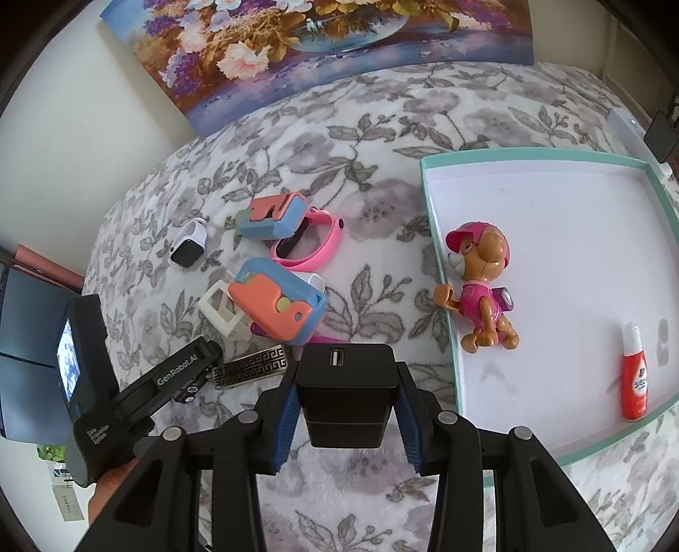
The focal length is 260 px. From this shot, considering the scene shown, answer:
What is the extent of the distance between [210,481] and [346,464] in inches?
6.12

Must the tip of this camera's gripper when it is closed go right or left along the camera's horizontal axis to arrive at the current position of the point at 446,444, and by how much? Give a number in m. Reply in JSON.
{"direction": "right", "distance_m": 0.030}

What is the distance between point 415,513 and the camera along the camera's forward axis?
0.457 ft

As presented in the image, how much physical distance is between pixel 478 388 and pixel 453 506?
0.421 ft

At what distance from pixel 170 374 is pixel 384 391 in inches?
5.91

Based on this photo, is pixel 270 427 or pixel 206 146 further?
pixel 206 146

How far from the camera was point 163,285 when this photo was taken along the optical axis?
28.6 centimetres

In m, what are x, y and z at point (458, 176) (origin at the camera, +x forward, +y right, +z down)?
(0.188, 0.097, -0.104)

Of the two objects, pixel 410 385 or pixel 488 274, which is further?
pixel 488 274

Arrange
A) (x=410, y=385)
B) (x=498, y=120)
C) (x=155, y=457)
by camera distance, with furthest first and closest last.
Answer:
(x=498, y=120), (x=410, y=385), (x=155, y=457)

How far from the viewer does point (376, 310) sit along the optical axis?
7.50 inches

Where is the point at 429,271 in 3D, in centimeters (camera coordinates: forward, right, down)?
(18.5, 6.3, -2.1)

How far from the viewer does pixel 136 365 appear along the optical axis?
0.273 metres

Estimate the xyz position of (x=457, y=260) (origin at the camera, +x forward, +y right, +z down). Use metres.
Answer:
(0.143, 0.067, -0.023)

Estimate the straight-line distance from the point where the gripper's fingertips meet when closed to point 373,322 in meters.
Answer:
0.066

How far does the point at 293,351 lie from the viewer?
0.202 m

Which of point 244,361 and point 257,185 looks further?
point 257,185

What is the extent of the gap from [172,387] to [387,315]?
165 mm

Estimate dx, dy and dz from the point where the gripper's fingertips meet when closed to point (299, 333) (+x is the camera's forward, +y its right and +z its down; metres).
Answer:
(0.027, -0.028, -0.016)

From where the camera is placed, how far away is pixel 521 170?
171 millimetres

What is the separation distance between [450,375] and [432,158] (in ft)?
0.529

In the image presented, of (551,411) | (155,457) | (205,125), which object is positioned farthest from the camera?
(205,125)

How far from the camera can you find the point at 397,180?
212 millimetres

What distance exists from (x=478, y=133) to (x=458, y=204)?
0.100 meters

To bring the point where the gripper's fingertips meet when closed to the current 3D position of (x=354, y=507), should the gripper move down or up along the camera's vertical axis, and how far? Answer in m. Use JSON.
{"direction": "down", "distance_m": 0.124}

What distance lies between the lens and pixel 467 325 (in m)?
0.157

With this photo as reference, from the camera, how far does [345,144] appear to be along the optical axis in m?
0.243
